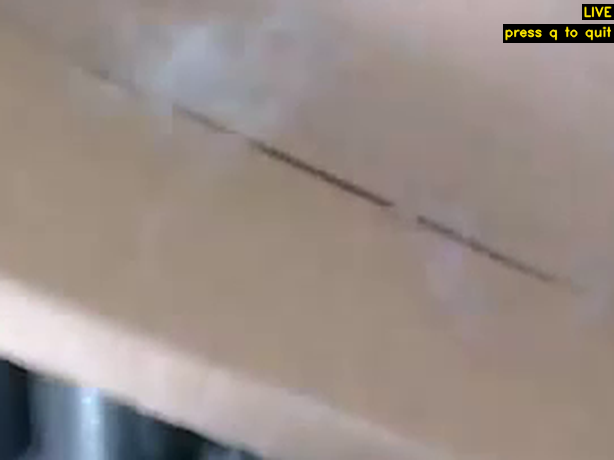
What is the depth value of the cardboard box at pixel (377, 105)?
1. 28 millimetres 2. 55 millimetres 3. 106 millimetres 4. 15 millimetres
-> 3
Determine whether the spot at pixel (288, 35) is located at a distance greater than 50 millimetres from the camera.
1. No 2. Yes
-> 2
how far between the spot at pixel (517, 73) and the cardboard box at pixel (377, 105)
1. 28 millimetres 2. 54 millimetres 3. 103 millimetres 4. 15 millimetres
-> 4
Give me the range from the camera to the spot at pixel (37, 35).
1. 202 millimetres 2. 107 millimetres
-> 2
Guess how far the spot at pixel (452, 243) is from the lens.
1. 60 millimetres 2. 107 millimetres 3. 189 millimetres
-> 2
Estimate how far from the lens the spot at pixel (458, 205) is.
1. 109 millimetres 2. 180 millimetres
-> 1
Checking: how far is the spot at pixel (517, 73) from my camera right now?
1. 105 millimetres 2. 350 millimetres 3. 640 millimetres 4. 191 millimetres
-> 1
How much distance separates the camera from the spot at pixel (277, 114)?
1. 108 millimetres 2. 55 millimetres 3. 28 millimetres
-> 1
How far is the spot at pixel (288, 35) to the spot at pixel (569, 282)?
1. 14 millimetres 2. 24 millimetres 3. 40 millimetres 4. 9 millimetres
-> 3
